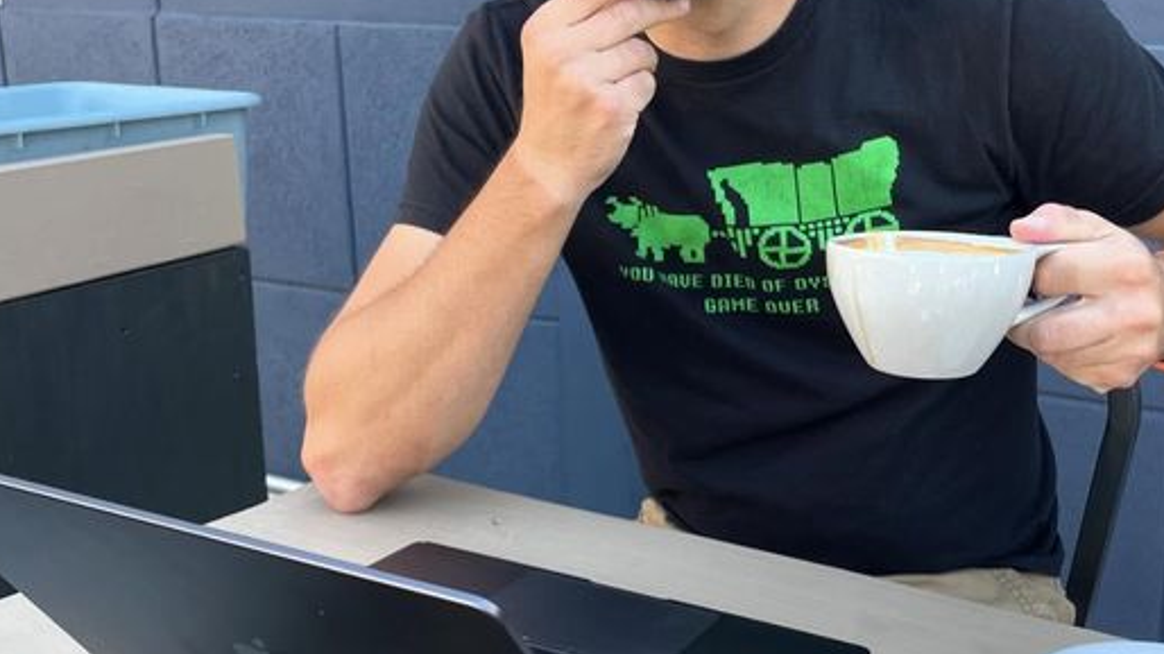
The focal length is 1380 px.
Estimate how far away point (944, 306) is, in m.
0.79
